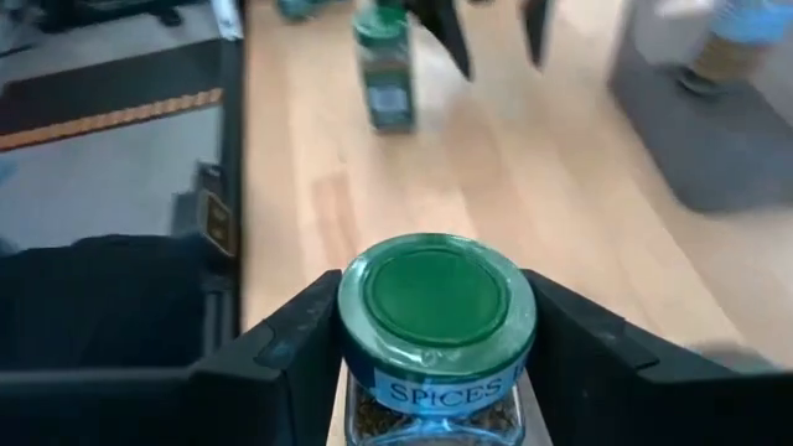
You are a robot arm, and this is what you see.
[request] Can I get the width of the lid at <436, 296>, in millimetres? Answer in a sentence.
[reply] The span of the lid at <436, 296> from edge to edge is 41 millimetres.
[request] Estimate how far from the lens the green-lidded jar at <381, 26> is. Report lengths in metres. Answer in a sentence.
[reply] The estimated depth of the green-lidded jar at <381, 26> from the camera is 0.308 metres.
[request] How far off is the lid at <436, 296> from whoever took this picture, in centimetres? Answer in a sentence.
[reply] From where the picture was taken, the lid at <436, 296> is about 8.7 centimetres away.
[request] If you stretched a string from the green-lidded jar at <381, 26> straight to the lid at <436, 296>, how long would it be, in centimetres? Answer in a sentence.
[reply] The straight-line distance between the green-lidded jar at <381, 26> and the lid at <436, 296> is 27.7 centimetres.
